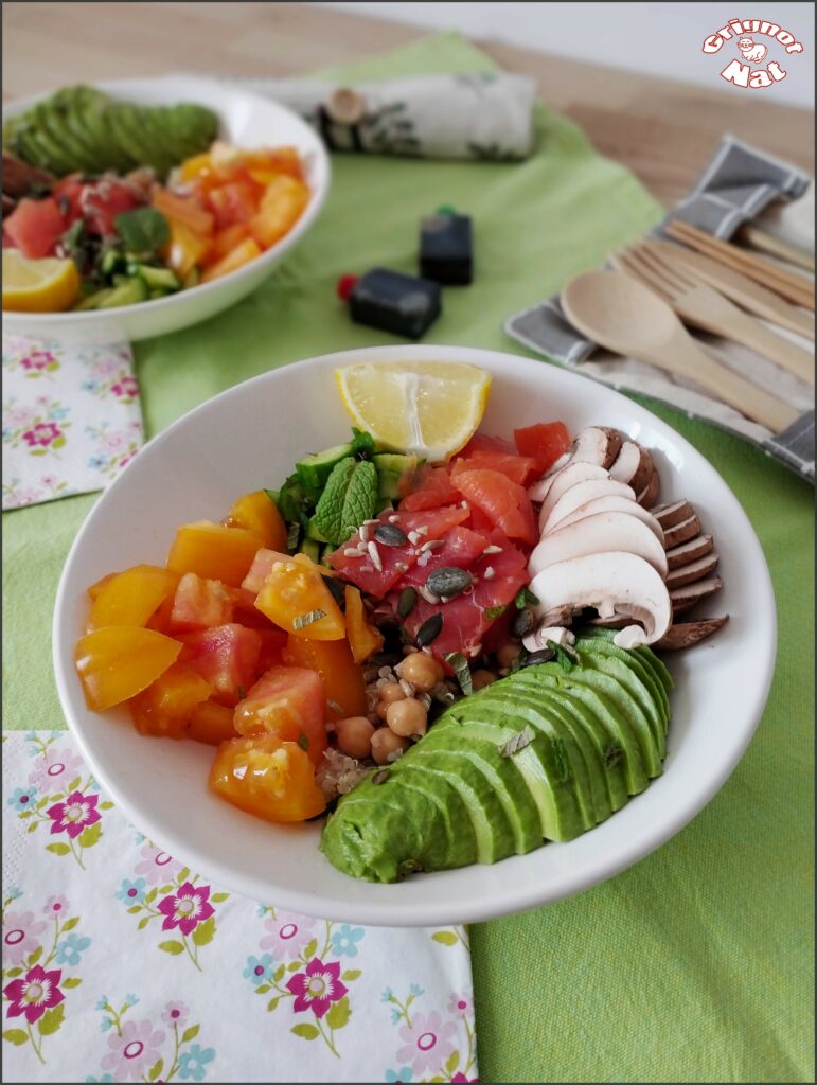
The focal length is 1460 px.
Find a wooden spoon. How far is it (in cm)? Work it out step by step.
Pixel: (661, 342)
Endpoints: (568, 283), (788, 424)
Span in the image = sqrt((788 - 568)**2 + (424 - 283)**2) = 261 px
Actual span ~ 12.3 cm
Depth = focal length * actual span / span in the image = 1460 * 12.3 / 261 = 68.8 cm
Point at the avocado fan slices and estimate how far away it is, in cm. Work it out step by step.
Pixel: (510, 767)
Endpoints: (331, 861), (670, 686)
Span in the image = sqrt((670 - 331)**2 + (861 - 686)**2) = 382 px
Actual span ~ 12.6 cm
Depth = focal length * actual span / span in the image = 1460 * 12.6 / 382 = 48.2 cm
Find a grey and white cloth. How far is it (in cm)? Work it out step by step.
Pixel: (720, 217)
Endpoints: (664, 399), (775, 159)
Span in the image = sqrt((775 - 664)**2 + (399 - 159)**2) = 264 px
Actual span ~ 12.9 cm
Depth = focal length * actual span / span in the image = 1460 * 12.9 / 264 = 71.3 cm
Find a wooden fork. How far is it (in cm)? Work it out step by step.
Pixel: (713, 308)
Endpoints: (618, 254), (813, 373)
Span in the image = sqrt((813 - 618)**2 + (373 - 254)**2) = 228 px
Actual span ~ 10.9 cm
Depth = focal length * actual span / span in the image = 1460 * 10.9 / 228 = 69.8 cm
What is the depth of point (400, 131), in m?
0.852
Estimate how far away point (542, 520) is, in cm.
55.5
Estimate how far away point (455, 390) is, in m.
0.574
